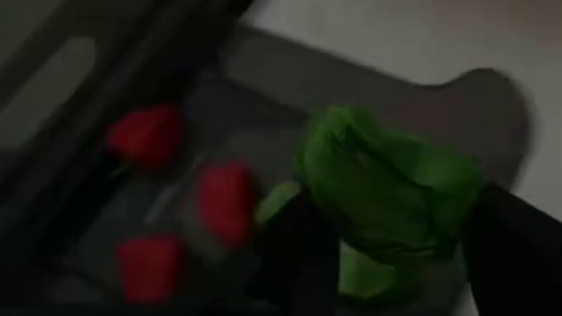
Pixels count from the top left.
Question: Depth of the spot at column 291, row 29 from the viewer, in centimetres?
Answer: 30.2 cm

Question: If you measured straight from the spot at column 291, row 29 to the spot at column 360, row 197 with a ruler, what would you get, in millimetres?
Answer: 223 mm

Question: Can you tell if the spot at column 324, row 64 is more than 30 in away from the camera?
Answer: no

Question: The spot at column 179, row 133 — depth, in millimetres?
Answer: 279 mm

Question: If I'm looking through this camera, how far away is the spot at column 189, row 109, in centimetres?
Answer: 28.6 cm

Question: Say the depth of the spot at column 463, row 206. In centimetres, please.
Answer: 9.8 cm

